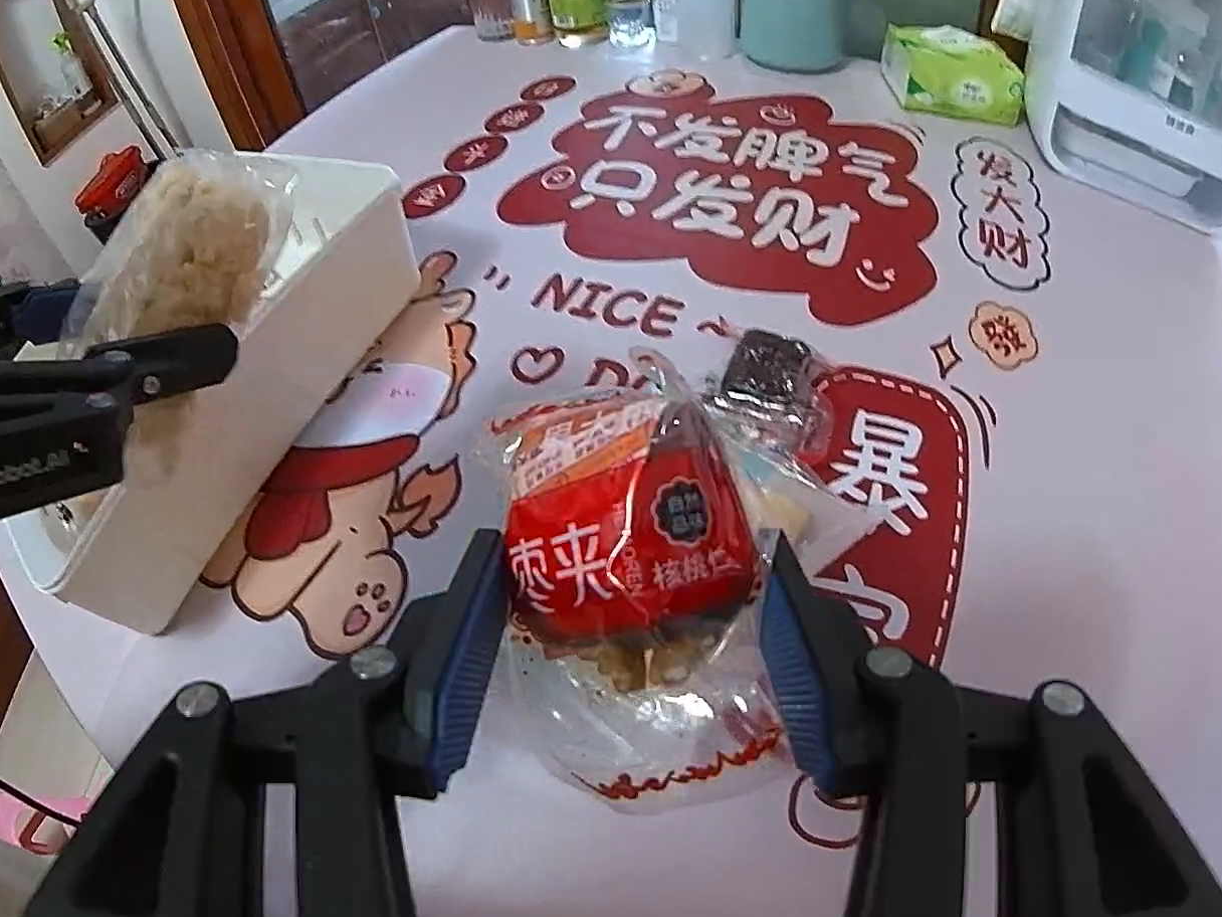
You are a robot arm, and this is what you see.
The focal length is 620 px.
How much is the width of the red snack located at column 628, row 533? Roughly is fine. 42 millimeters.
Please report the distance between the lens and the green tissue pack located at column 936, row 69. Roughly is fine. 468 millimeters.
